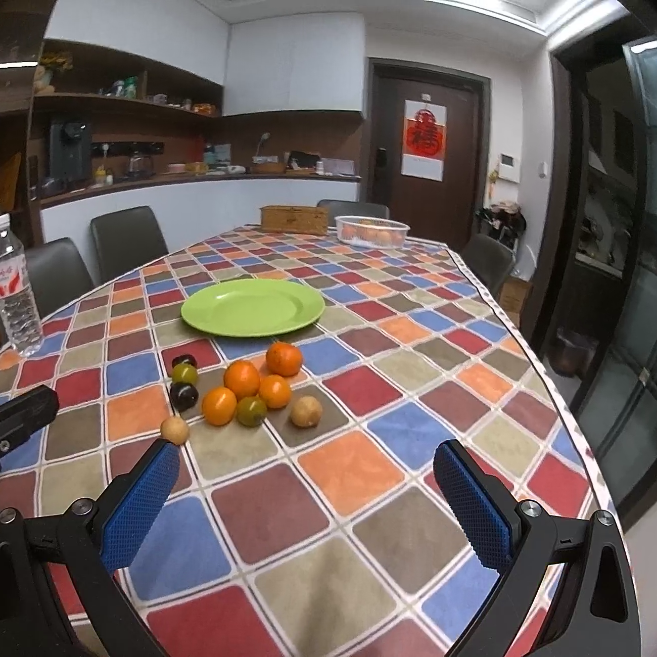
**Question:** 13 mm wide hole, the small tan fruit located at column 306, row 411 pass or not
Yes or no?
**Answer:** no

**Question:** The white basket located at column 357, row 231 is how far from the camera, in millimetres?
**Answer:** 954 mm

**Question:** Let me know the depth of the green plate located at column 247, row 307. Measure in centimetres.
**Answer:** 49.2 cm

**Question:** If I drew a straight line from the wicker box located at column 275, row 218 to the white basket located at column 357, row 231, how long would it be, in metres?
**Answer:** 0.338 m

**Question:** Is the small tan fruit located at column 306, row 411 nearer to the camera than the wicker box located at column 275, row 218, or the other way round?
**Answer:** the small tan fruit

